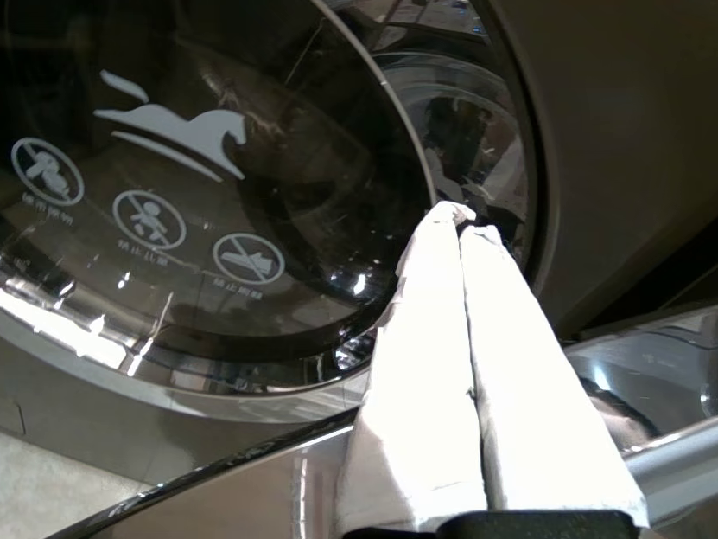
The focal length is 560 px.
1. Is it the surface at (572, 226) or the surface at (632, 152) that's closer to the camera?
the surface at (632, 152)
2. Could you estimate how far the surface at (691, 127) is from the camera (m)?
0.256 m
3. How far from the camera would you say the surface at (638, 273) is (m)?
0.347 m
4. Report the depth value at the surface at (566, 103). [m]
0.256 m
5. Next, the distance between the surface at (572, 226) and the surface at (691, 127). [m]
0.084 m
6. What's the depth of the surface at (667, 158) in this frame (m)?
0.272 m
